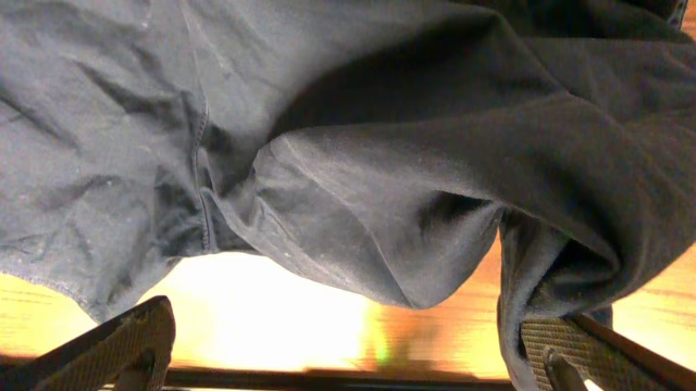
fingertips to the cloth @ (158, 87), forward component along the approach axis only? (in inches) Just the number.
6.2
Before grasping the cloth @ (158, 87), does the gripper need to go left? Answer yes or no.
Yes
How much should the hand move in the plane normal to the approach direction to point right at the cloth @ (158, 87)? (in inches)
left: 4.7; up: 1.6
